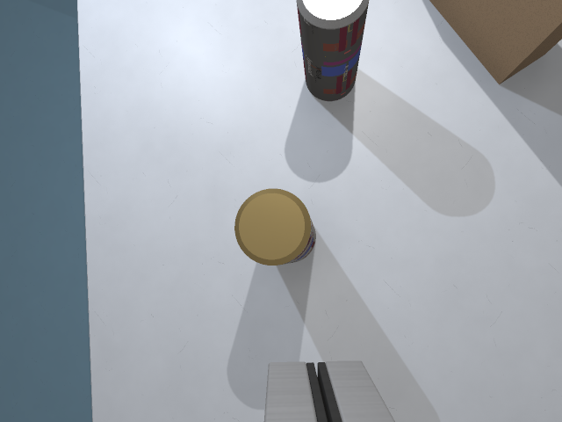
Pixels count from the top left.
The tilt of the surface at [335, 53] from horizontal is 90 degrees.
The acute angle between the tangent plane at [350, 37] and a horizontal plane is 90 degrees.
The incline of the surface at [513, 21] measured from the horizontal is 90 degrees.
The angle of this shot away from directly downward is 10 degrees.
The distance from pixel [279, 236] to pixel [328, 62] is 162 mm.
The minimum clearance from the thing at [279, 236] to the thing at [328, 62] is 121 mm.
